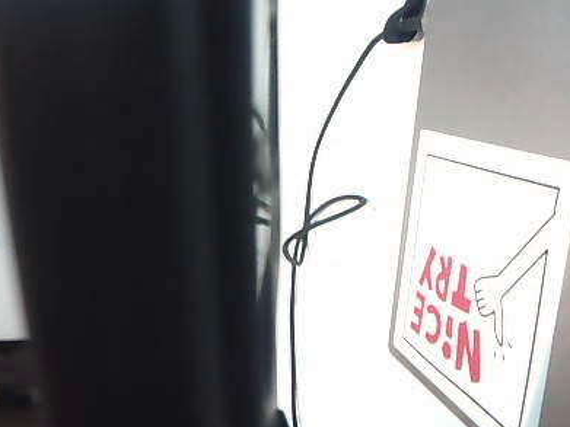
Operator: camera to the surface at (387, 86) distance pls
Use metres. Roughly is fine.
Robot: 0.34 m
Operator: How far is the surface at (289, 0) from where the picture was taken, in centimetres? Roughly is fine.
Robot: 51 cm
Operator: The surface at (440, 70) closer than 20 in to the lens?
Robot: yes
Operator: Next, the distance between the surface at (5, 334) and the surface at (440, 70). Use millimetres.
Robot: 2321 mm
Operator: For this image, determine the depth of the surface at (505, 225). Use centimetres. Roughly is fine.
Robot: 21 cm
